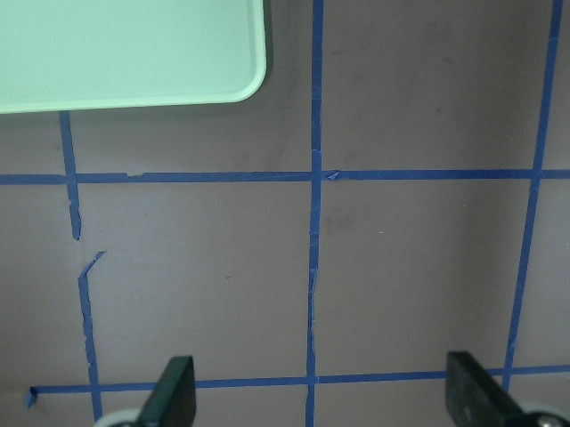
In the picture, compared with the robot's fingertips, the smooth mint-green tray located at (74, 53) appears higher.
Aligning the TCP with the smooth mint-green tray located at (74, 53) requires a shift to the left.
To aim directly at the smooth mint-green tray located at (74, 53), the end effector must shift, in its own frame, up.
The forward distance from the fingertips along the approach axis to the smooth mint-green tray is 23.6 cm.
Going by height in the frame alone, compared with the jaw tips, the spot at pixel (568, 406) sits lower.
